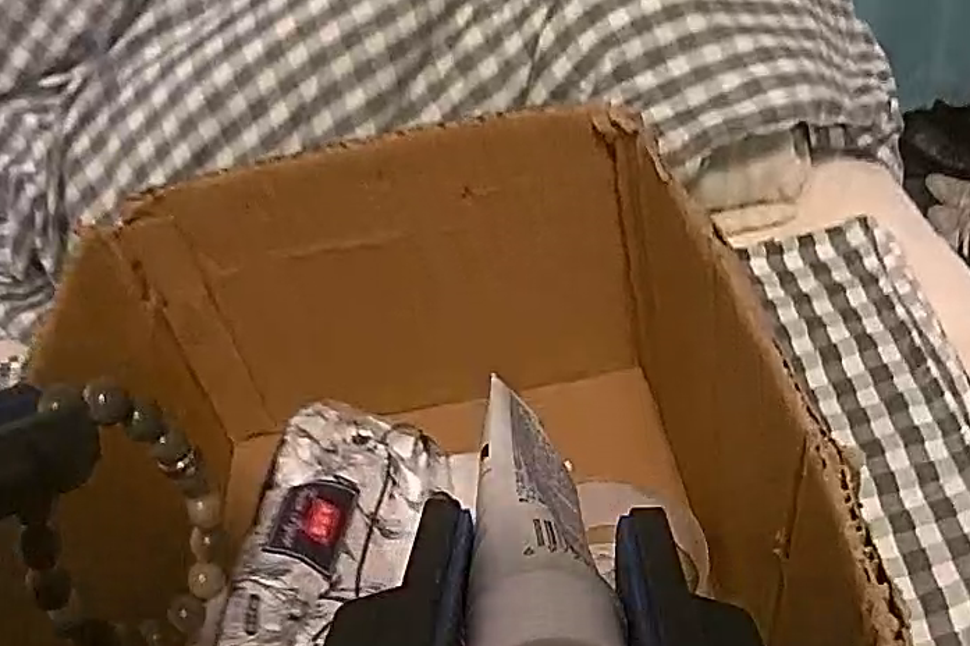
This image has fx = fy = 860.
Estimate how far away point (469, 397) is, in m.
0.404
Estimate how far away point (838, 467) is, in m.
0.175
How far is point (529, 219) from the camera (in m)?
0.345
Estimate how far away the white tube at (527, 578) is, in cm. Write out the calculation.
True size ≈ 1.7 cm
Opposite edges: (472, 576), (606, 581)
Apparent size = √((606 - 472)² + (581 - 576)²) = 134 px
Distance from the camera = focal length × true size / apparent size = 860 × 1.7 / 134 = 10.9 cm
